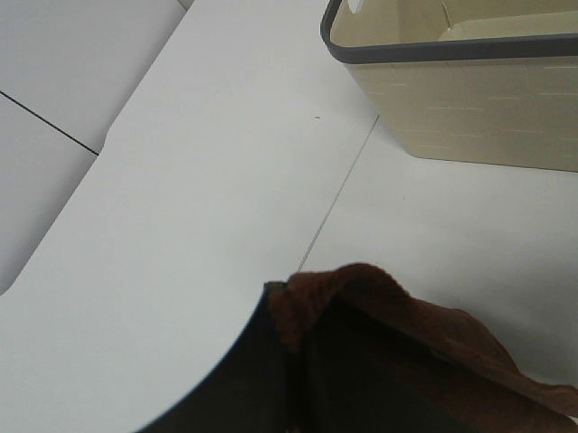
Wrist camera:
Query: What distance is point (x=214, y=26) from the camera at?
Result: 91.4 centimetres
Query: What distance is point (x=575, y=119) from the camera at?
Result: 37.0 centimetres
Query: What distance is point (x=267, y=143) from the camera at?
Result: 69.2 centimetres
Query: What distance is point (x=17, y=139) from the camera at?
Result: 82.2 centimetres
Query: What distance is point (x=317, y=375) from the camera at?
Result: 7.6 centimetres
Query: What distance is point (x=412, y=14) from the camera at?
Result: 53.4 centimetres
